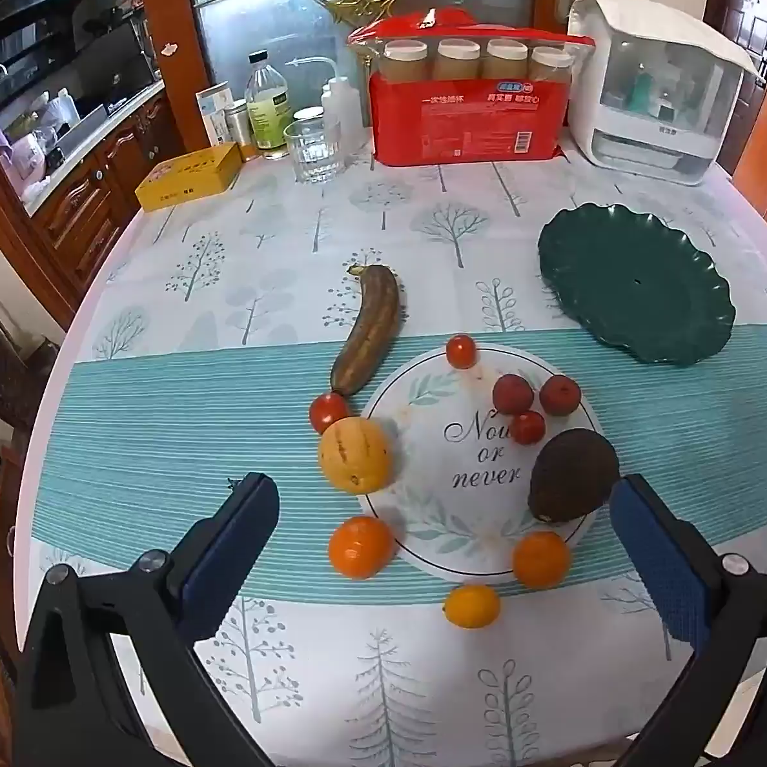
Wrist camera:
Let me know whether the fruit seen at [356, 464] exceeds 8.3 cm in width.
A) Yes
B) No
B) No
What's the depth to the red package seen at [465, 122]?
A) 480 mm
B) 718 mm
A) 480 mm
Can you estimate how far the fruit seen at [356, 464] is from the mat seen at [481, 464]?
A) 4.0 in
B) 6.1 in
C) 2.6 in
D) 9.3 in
A) 4.0 in
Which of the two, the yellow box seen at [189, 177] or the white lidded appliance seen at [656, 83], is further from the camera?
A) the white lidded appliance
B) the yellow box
B) the yellow box
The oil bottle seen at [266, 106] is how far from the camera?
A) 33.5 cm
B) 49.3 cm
B) 49.3 cm
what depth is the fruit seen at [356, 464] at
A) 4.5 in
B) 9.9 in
B) 9.9 in
